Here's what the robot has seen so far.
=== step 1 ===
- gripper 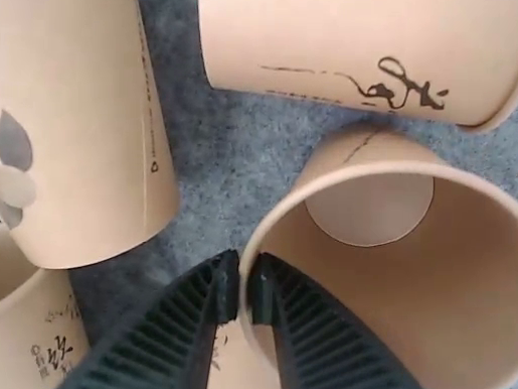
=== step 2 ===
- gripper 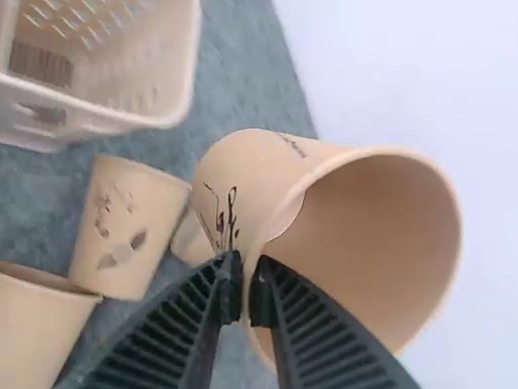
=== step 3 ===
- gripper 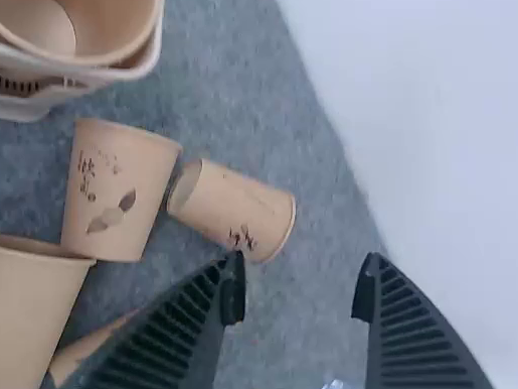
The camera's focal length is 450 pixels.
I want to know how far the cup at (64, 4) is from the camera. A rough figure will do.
26 centimeters
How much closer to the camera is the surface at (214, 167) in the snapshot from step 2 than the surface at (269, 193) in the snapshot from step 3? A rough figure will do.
19 centimeters
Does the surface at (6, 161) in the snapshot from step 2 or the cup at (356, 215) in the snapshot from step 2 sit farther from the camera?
the surface at (6, 161) in the snapshot from step 2
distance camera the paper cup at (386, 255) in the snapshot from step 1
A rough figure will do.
19 centimeters
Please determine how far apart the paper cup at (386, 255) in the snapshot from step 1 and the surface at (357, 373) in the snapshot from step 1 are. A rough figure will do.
11 centimeters
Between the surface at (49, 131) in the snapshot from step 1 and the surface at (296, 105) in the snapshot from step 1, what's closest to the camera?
the surface at (49, 131) in the snapshot from step 1
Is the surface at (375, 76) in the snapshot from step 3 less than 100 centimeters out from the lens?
yes
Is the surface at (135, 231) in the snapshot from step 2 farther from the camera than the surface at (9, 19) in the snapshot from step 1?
yes
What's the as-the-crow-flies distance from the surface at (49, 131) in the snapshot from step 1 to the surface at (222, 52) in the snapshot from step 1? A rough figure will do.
5 centimeters
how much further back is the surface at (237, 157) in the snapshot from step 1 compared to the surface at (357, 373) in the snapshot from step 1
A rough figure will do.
10 centimeters
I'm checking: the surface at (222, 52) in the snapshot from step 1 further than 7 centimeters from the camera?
yes
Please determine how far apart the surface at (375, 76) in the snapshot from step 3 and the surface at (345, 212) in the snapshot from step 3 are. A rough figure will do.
17 centimeters
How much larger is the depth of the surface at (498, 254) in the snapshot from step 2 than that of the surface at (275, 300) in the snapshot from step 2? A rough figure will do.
32 centimeters
